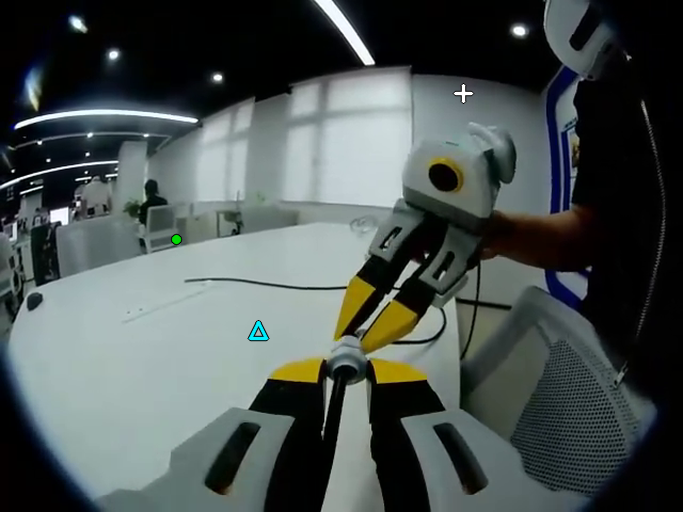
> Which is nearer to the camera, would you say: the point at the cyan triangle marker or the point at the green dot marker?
point at the cyan triangle marker
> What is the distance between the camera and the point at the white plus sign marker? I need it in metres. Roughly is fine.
1.7
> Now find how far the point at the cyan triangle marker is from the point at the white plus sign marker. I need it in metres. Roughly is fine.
2.8
